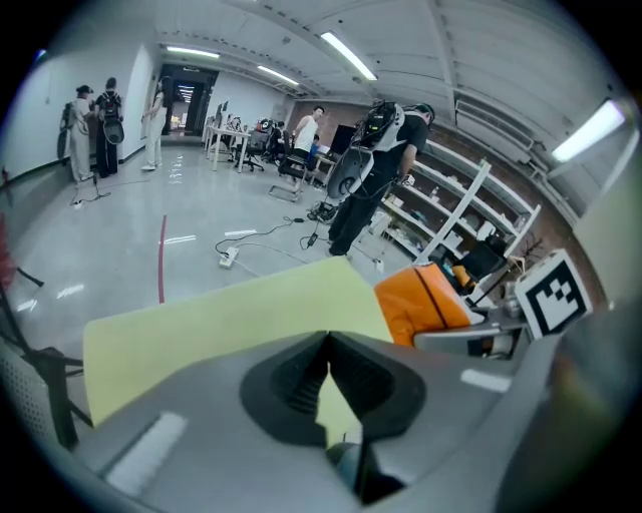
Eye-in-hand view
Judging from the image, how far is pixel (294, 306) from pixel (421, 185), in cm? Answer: 321.8 centimeters
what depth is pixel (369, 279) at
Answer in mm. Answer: 1485 millimeters
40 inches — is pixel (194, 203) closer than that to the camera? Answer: no
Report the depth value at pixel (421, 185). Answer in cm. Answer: 249.6 centimeters
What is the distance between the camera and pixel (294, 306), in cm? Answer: 45.0 centimeters
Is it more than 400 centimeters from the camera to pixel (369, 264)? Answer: no
